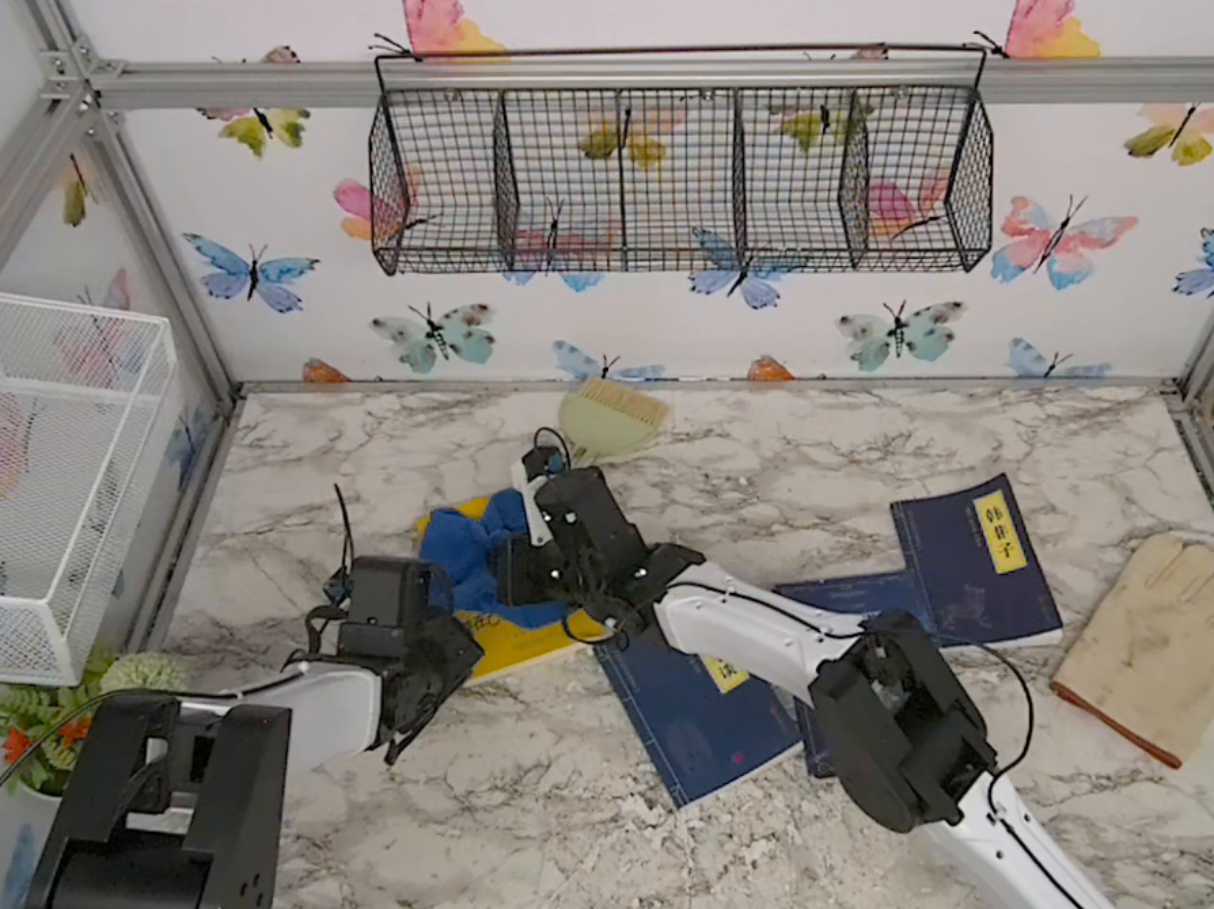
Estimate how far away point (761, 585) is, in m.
1.05
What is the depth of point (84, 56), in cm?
92.8
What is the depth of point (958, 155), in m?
0.99
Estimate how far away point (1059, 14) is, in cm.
93.0
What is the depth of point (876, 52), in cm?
95.8
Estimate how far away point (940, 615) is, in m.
1.02
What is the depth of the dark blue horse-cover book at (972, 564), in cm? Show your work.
Edges: (914, 584), (1031, 545)
True span ≈ 12.6 cm
Span in the image = √((1031 − 914)² + (584 − 545)²) = 123 px
Focal length ≈ 1020 px
Depth = focal length × true span / span in the image = 1020 × 12.6 / 123 = 104.5 cm
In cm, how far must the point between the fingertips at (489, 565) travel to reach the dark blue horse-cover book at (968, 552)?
49.7
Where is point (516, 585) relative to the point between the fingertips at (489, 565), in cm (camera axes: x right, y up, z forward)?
4.1, -1.1, -9.7
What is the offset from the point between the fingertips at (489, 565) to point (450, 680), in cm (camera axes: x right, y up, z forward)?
-0.7, -8.7, -16.3
